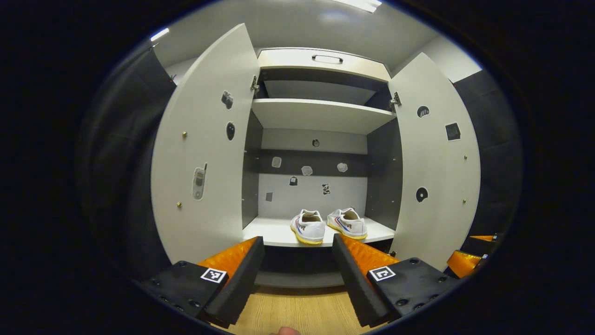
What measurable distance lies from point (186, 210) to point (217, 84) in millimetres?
211

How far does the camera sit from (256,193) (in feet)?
1.899

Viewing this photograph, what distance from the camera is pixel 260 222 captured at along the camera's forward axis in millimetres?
507

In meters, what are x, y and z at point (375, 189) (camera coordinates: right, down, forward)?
(0.323, 0.088, 0.547)

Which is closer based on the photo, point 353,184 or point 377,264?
point 377,264

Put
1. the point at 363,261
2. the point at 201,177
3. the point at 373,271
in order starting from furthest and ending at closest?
the point at 201,177 > the point at 363,261 > the point at 373,271

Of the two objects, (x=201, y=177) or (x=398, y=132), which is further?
(x=398, y=132)

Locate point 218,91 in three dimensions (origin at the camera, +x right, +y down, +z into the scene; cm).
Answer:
(-12.5, -14.3, 18.2)

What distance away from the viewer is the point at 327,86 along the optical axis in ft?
1.607

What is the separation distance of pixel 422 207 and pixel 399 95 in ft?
1.248

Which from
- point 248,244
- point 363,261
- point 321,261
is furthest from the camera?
point 321,261

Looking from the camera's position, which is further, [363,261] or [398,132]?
[398,132]

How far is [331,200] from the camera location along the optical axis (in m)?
0.628

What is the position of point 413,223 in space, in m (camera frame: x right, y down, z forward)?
(0.312, 0.161, 0.284)

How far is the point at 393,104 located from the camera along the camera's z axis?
0.374 metres

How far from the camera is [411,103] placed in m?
0.288

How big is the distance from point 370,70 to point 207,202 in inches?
25.22

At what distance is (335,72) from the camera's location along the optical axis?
391mm

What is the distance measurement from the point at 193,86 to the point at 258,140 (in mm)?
439

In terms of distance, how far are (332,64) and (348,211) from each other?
1.842 ft

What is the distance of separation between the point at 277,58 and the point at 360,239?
70.7 cm

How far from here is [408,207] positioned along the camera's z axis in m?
0.319

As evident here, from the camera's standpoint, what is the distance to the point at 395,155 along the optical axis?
412 millimetres
